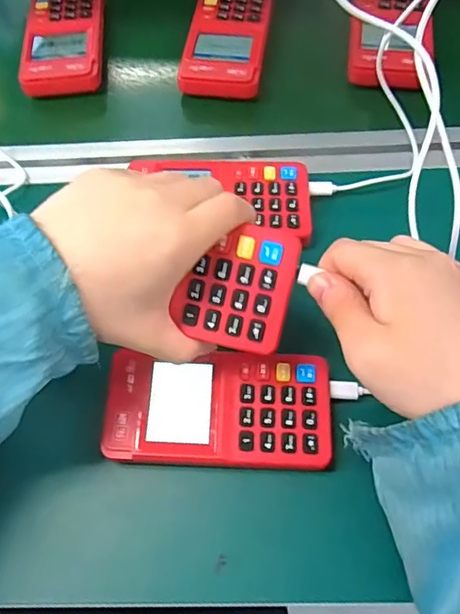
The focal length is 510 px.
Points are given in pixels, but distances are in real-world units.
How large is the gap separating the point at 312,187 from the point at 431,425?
21.1 cm

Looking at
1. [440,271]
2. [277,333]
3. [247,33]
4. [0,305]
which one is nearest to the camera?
[0,305]

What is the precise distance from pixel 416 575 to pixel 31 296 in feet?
0.754

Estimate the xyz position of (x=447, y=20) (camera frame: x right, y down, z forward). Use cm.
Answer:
(24.1, -31.8, 57.3)

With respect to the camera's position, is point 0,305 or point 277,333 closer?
point 0,305

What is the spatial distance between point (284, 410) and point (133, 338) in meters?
0.105

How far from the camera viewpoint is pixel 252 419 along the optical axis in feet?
0.994

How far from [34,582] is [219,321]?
182mm

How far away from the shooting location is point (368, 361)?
23.7 cm

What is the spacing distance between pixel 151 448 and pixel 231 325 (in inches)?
3.46

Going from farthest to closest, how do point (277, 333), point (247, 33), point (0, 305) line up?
point (247, 33)
point (277, 333)
point (0, 305)

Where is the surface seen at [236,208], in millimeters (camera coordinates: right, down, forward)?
(3, -51, 267)

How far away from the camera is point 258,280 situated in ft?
0.904

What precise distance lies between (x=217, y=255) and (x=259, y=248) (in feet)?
0.076

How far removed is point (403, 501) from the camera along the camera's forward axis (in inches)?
9.99

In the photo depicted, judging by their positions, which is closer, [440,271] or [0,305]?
[0,305]

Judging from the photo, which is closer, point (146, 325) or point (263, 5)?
point (146, 325)

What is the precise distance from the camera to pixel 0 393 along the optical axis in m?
0.230

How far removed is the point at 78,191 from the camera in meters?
0.252

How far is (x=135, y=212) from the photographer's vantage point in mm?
247

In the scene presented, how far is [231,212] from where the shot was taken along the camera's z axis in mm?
264

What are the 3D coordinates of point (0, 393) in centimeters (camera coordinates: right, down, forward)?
(-10.5, 3.9, 23.0)

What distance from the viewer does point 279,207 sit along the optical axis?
37.0 cm
